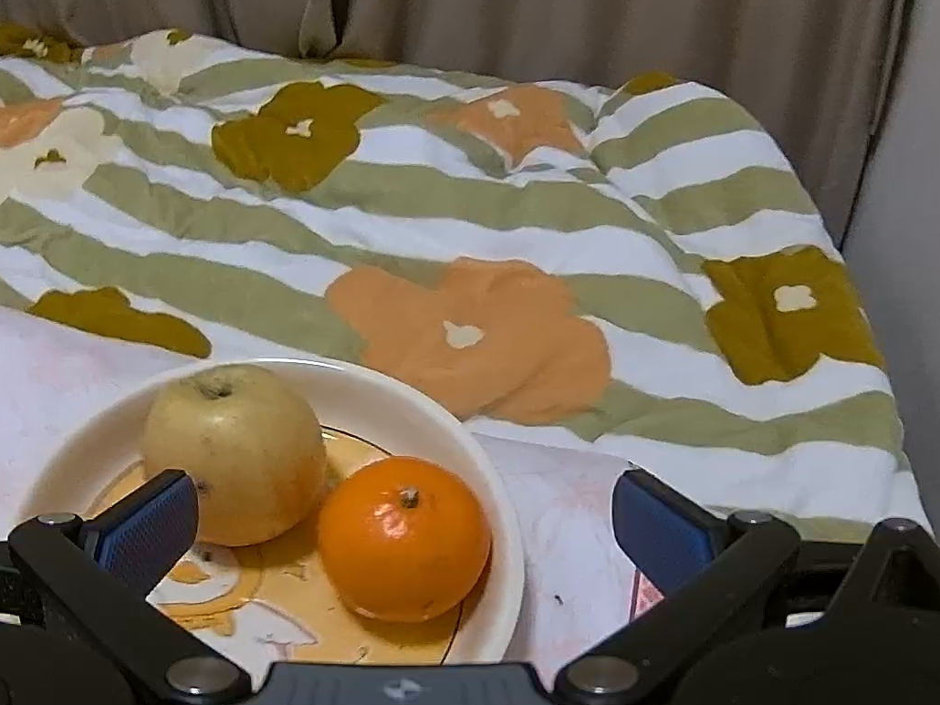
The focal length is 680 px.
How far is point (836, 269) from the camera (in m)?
0.692
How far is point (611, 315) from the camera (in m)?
0.637
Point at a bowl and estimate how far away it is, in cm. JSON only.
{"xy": [265, 606], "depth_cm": 24.1}
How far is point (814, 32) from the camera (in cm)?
97.9
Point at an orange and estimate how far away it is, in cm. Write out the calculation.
Pixel: (402, 531)
Endpoints: (331, 581), (476, 498)
Apparent size = √((476 - 331)² + (581 - 498)²) = 167 px
Actual size ≈ 5.9 cm
Depth = focal length × actual size / apparent size = 680 × 5.9 / 167 = 24.0 cm
